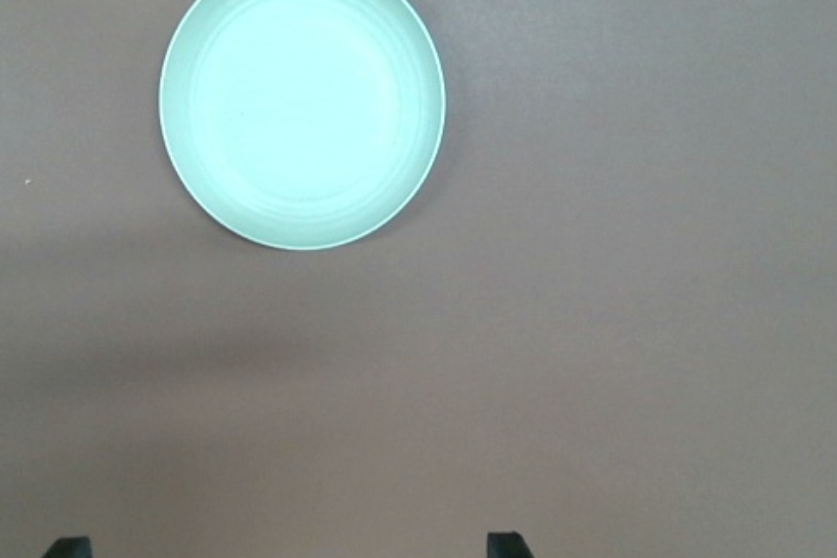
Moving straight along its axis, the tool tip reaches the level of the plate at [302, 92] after 39.2 cm.
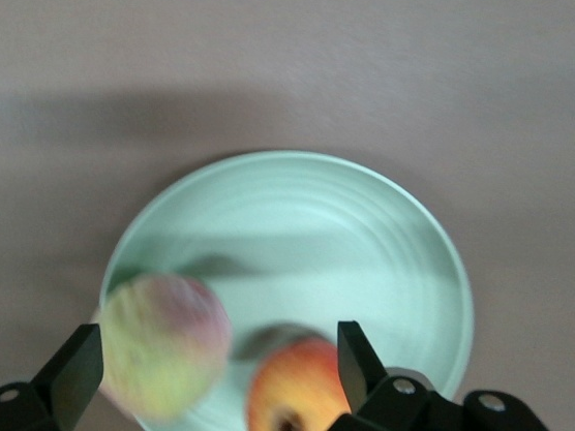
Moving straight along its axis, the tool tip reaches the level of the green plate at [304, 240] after 8.7 cm.
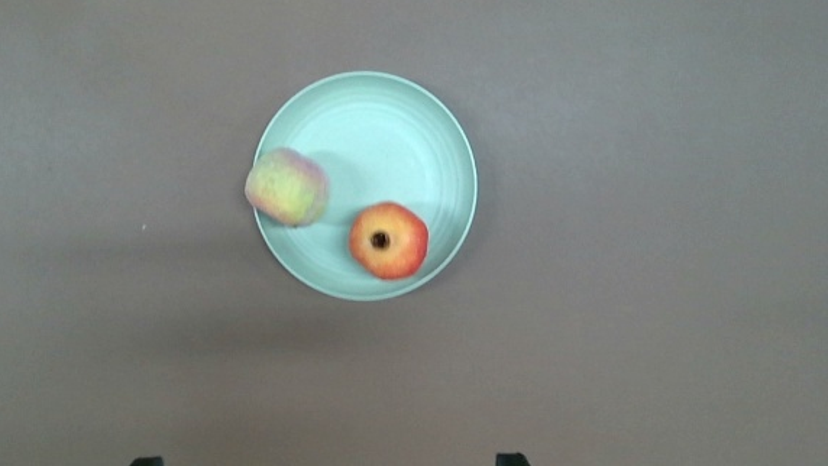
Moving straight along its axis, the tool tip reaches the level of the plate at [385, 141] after 41.5 cm.
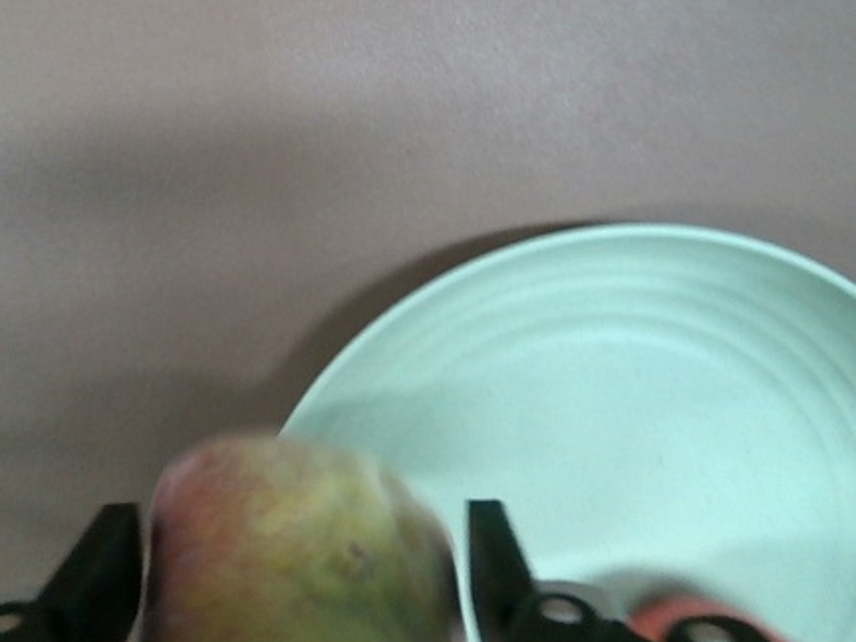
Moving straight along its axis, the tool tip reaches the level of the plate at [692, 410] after 6.4 cm.
